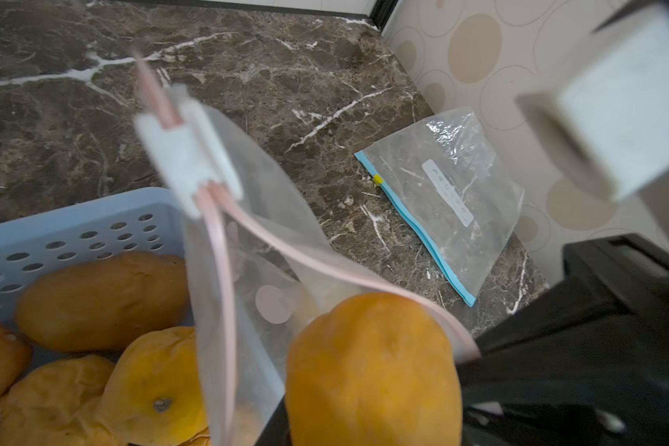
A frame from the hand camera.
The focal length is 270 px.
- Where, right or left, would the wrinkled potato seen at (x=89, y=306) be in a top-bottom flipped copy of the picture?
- left
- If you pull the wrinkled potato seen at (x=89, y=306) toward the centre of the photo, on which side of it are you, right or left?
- right
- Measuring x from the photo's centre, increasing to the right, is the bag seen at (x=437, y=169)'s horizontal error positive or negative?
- positive
